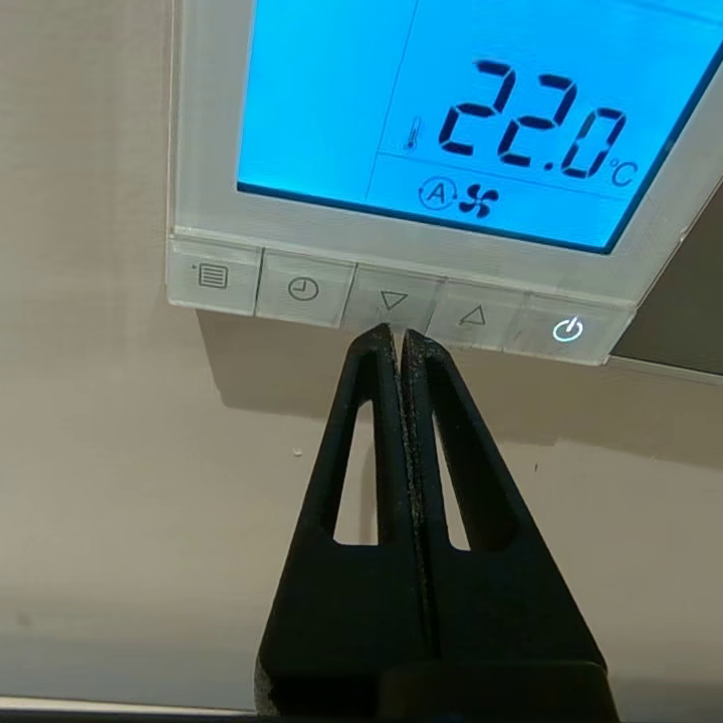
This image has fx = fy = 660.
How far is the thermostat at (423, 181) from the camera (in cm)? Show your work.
Physical size: about 8.6 cm
Opposite edges: (172, 181), (719, 181)
Size in pixels = 719 - 172 = 547 px
Distance from the camera = focal length * physical size / size in pixels = 660 * 8.6 / 547 = 10.4 cm
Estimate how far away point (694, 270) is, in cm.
11.6
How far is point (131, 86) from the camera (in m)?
0.11
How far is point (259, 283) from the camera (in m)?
0.12
